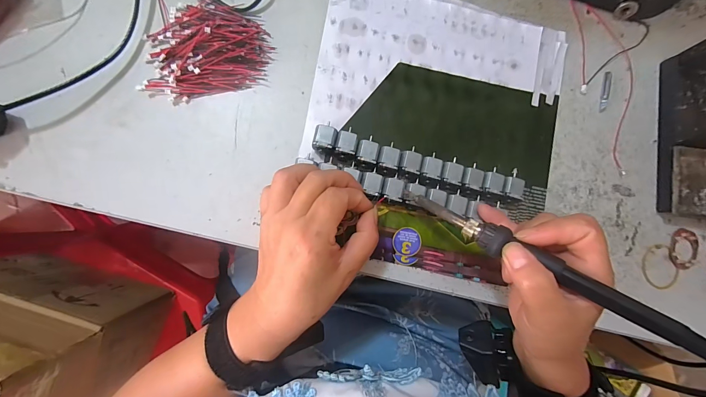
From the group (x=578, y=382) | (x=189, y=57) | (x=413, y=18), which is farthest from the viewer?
(x=413, y=18)

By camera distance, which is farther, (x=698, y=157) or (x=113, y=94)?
(x=698, y=157)

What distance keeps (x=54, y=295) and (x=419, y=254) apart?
461 millimetres

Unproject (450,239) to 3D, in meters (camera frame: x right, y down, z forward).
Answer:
(0.090, 0.038, 0.285)

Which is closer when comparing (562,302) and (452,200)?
(562,302)

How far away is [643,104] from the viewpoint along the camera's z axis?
32.2cm

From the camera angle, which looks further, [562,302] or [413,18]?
[413,18]

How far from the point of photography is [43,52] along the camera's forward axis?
262 millimetres

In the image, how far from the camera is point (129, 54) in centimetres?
26.4

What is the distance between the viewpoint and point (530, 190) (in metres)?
0.299

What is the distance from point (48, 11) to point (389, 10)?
0.297 meters

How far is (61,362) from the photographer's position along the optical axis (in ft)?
1.010

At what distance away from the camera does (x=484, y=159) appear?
294mm

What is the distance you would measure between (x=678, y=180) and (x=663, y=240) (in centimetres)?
6.1

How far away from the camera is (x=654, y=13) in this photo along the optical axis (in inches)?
12.19

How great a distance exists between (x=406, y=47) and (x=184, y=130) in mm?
217

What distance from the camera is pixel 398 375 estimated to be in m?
0.222

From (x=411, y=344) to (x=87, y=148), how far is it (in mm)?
382

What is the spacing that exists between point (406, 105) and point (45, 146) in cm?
31.2

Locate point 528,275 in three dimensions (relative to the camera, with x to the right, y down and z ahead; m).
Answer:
(0.110, 0.048, 0.193)

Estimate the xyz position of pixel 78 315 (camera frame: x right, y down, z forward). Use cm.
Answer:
(-33.0, 14.0, 37.0)

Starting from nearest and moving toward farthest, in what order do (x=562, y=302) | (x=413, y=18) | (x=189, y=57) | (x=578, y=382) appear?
(x=562, y=302) < (x=578, y=382) < (x=189, y=57) < (x=413, y=18)

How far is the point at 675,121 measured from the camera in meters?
0.317
